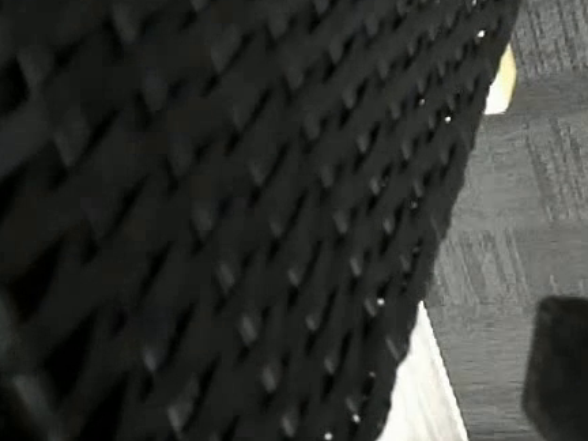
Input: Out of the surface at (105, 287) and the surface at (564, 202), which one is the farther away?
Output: That's the surface at (564, 202).
